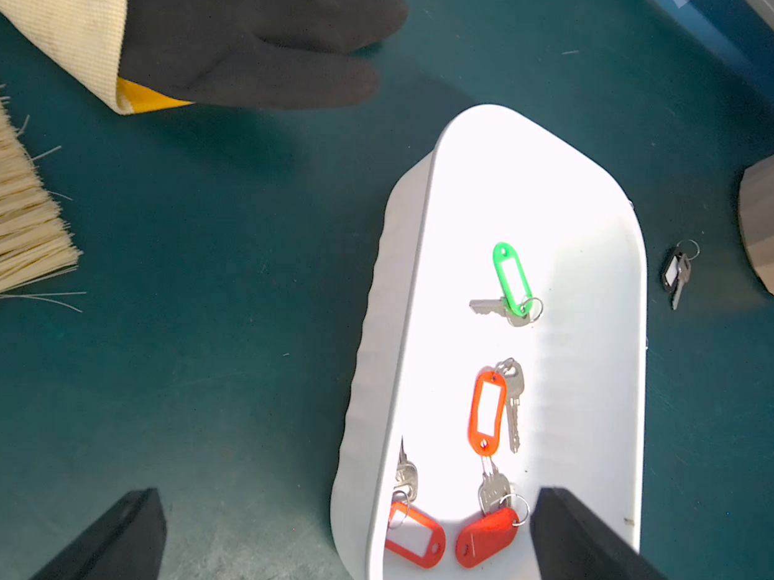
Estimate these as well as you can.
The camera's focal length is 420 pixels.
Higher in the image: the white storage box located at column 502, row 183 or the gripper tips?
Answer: In the image, the white storage box located at column 502, row 183 appears higher than the gripper tips.
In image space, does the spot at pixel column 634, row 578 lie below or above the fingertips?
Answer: The spot at pixel column 634, row 578 appears below the fingertips in the image.
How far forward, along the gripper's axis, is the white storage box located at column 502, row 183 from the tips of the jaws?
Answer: Something like 174 millimeters.
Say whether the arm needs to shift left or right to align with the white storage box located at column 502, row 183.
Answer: Right for the white storage box located at column 502, row 183.
